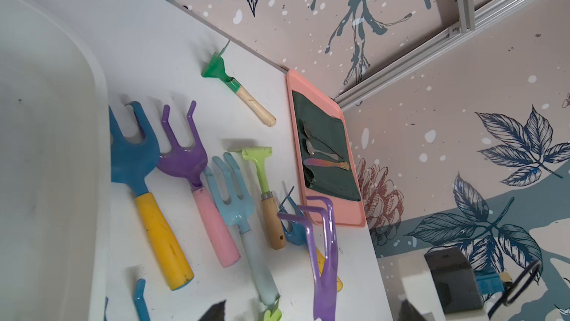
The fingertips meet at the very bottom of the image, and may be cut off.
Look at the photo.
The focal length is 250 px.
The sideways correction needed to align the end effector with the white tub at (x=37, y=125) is 9.8 inches to the left.
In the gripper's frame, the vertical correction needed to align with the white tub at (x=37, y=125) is 0.9 inches up.
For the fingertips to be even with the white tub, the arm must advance 6.1 inches.
